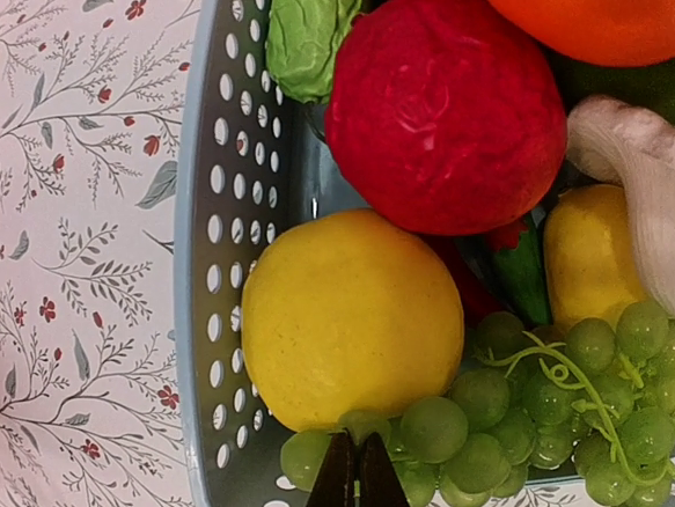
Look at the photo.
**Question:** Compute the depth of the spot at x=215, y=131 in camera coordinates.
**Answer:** Roughly 10.9 cm.

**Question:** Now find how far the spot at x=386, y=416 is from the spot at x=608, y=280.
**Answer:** Somewhere around 8.7 cm.

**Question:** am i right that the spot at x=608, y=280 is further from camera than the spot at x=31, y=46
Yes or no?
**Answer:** No

